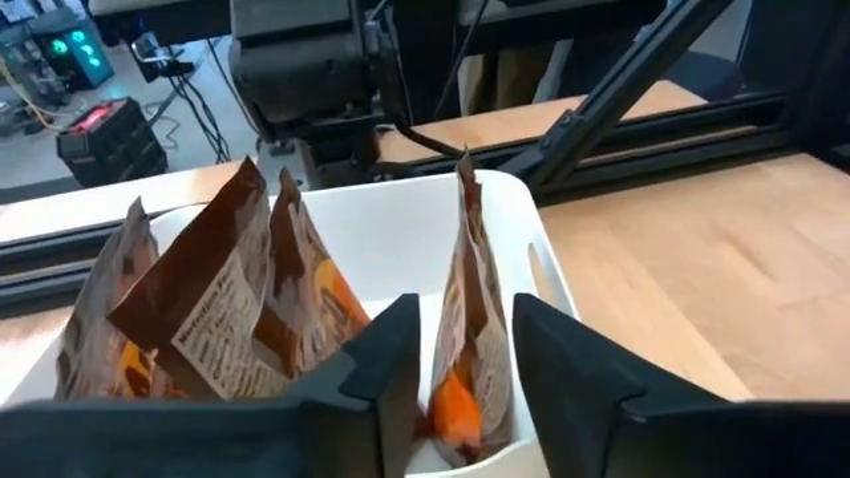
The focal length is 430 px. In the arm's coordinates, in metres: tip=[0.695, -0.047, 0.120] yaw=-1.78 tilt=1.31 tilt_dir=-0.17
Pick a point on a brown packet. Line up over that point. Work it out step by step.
Brown packet: at (187, 312)
Where the gripper would land: (484, 444)
Offset right in the image ≈ -0.079 m
Offset up in the image ≈ 0.009 m
Image right, in the arm's axes = (cos(yaw), sin(yaw)) = (cos(-1.78), sin(-1.78)) = (-0.208, -0.978)
Image up, in the arm's axes = (-sin(yaw), cos(yaw)) = (0.978, -0.208)
Move = offset right × image right + offset up × image up = -0.079 × (-0.208, -0.978) + 0.009 × (0.978, -0.208) = (0.025, 0.075) m
New position = tip + move = (0.695, -0.047) + (0.025, 0.075) = (0.720, 0.028) m
Distance to move = √(0.025² + 0.075²) = 0.079 m
Already lined up (within 0.02 m)? 0.079 ≥ 0.02, so no
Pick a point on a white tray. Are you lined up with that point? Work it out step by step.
White tray: at (385, 221)
Where the gripper would land: (484, 444)
Offset right in the image ≈ -0.042 m
Offset up in the image ≈ 0.124 m
Image right, in the arm's axes = (cos(yaw), sin(yaw)) = (cos(-1.78), sin(-1.78)) = (-0.208, -0.978)
Image up, in the arm's axes = (-sin(yaw), cos(yaw)) = (0.978, -0.208)
Move = offset right × image right + offset up × image up = -0.042 × (-0.208, -0.978) + 0.124 × (0.978, -0.208) = (0.130, 0.015) m
New position = tip + move = (0.695, -0.047) + (0.130, 0.015) = (0.825, -0.032) m
Distance to move = √(0.130² + 0.015²) = 0.131 m
Lined up (within 0.02 m)? 0.131 ≥ 0.02, so no
